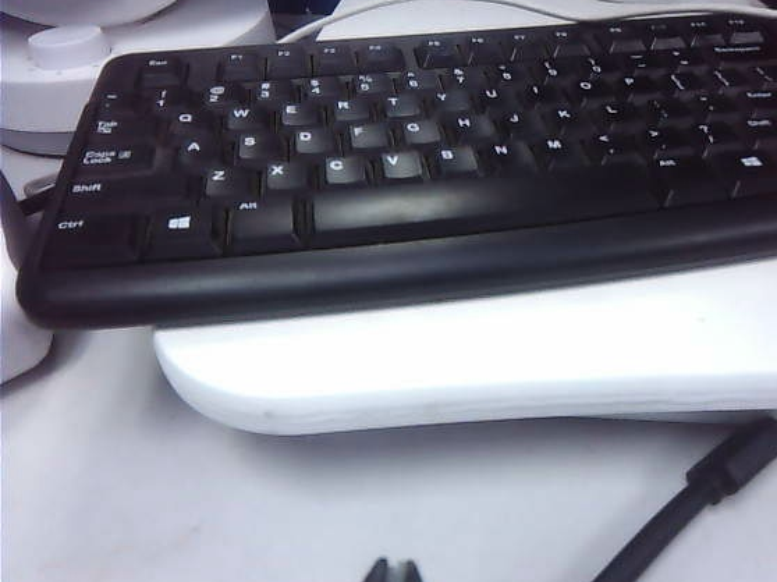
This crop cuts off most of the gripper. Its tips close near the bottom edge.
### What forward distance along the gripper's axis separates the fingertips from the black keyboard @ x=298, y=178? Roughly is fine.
13 centimetres

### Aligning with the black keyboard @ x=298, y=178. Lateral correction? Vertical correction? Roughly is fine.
left 4 centimetres, up 2 centimetres

